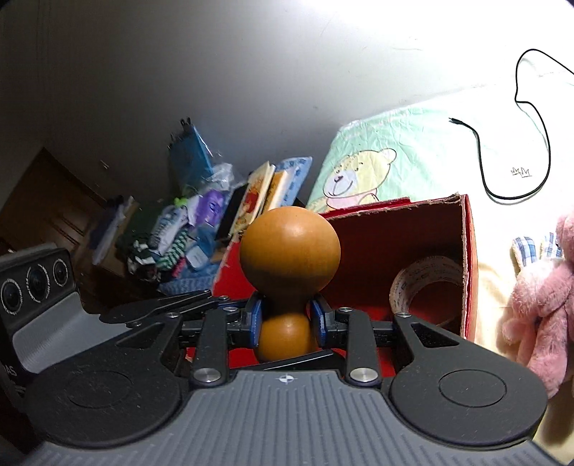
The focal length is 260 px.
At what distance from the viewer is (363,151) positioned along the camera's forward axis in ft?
1.692

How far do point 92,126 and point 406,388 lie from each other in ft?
4.872

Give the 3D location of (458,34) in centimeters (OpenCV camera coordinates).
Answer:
(32.4, -38.0, 31.9)

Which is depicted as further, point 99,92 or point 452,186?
point 99,92

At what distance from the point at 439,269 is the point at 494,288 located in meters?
0.070

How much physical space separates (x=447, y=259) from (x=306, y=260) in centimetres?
20.3

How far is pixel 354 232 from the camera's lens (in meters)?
0.267

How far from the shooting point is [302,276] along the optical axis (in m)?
0.104

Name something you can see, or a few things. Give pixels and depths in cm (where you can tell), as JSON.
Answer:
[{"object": "tape roll", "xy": [424, 286], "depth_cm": 26.6}, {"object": "open red cardboard box", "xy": [466, 251]}]

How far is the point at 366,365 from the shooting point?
6.0 cm

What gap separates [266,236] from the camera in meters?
0.106

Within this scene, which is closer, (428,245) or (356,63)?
(428,245)

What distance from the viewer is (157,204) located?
0.783m

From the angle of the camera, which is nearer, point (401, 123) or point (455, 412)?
point (455, 412)

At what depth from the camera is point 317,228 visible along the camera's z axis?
4.31 inches

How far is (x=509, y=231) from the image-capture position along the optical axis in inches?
9.20

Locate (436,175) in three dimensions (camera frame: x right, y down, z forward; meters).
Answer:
(0.229, -0.091, 0.361)

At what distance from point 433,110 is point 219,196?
68.4cm
